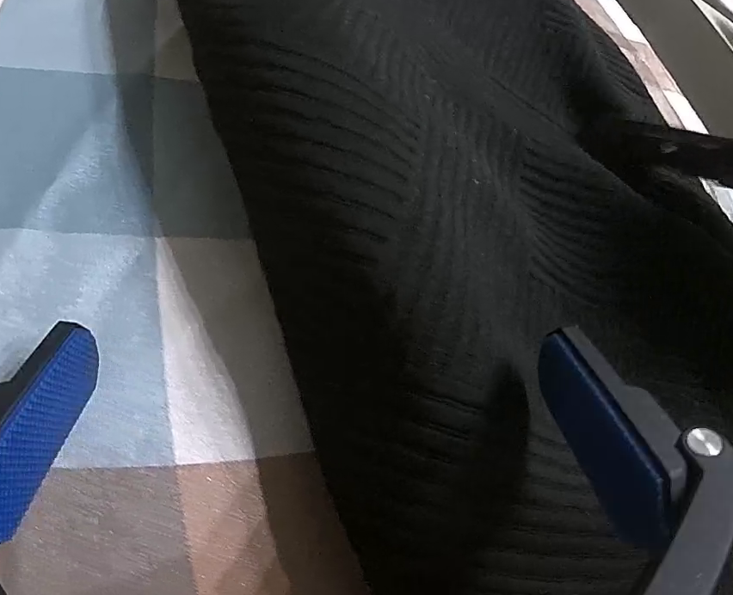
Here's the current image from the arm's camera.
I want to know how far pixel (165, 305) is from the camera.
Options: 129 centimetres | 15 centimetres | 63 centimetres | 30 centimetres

15 centimetres

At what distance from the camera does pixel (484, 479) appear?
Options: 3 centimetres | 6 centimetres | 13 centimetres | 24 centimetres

13 centimetres

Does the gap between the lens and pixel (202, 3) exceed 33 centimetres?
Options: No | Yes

No

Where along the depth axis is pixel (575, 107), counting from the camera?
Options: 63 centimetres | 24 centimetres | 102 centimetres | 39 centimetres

24 centimetres

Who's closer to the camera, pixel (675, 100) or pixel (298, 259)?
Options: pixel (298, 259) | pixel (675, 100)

pixel (298, 259)

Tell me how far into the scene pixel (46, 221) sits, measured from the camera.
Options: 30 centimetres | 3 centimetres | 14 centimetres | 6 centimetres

14 centimetres

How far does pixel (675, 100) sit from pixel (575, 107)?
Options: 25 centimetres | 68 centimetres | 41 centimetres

25 centimetres

